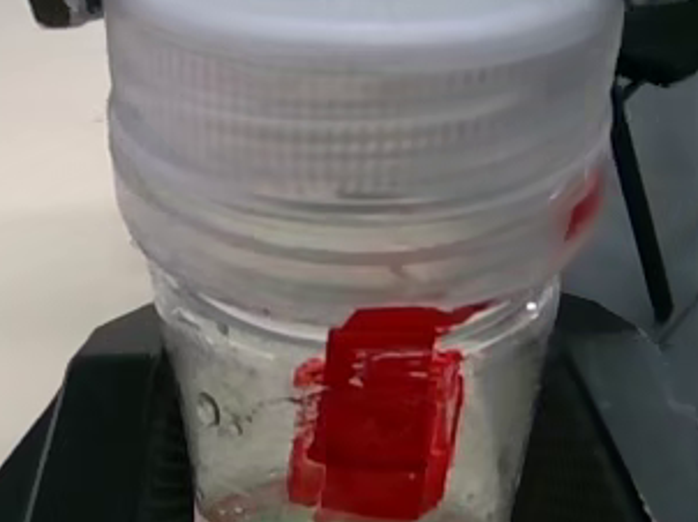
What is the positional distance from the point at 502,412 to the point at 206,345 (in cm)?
2.3

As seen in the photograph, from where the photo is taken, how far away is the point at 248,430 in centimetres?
7.0

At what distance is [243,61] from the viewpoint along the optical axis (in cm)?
5.4

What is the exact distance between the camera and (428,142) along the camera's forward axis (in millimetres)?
56

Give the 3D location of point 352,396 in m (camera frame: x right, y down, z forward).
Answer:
(0.000, 0.009, 0.065)

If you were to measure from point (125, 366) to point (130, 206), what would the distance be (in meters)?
0.01

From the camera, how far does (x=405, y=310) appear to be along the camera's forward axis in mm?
61

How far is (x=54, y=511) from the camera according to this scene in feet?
0.20

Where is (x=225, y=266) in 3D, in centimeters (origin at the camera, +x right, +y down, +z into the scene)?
(-0.8, 0.0, 6.1)

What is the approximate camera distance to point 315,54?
0.173 feet

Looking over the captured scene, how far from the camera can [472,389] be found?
6.7 cm

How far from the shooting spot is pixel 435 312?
0.06 meters

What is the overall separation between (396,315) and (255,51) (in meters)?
0.02

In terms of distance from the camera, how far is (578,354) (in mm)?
71

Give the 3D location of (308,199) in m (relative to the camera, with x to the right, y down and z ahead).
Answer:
(-0.003, -0.004, 0.057)

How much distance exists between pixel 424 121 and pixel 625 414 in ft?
0.09

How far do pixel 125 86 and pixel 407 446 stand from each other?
33mm
